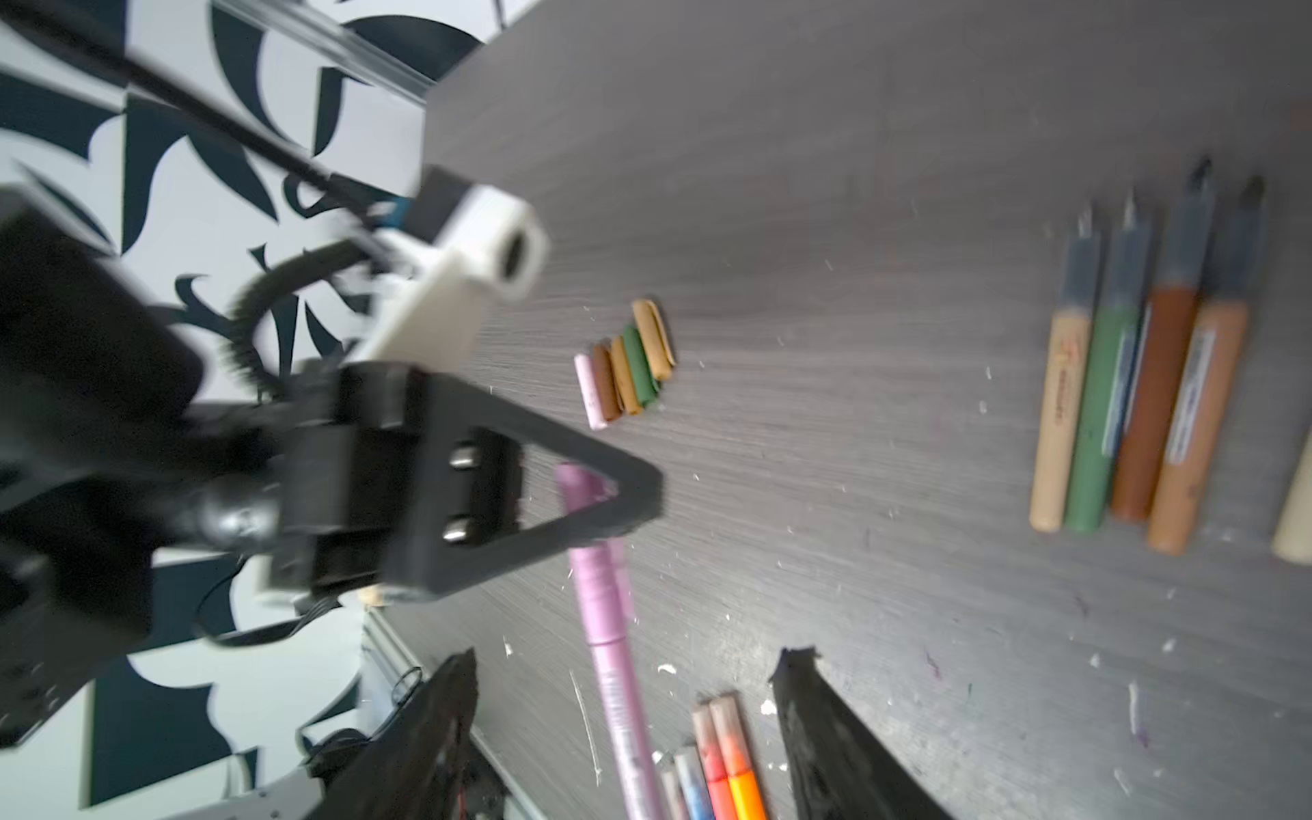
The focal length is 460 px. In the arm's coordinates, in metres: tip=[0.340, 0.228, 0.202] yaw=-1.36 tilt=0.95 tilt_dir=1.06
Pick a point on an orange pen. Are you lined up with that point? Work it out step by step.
Orange pen: at (745, 790)
Where the gripper would land if lowered straight down: (902, 551)
Offset right in the image ≈ -0.084 m
Offset up in the image ≈ -0.134 m
Image right, in the arm's axes = (cos(yaw), sin(yaw)) = (cos(-1.36), sin(-1.36)) = (0.209, -0.978)
Image up, in the arm's axes = (-sin(yaw), cos(yaw)) = (0.978, 0.209)
Move = offset right * image right + offset up * image up = -0.084 * (0.209, -0.978) + (-0.134) * (0.978, 0.209) = (-0.149, 0.054) m
Goal = tip + move = (0.340, 0.228) + (-0.149, 0.054) = (0.191, 0.282) m
Distance to move = sqrt((-0.149)^2 + 0.054^2) = 0.158 m
Lined up (within 0.02 m)? 0.158 >= 0.02, so no
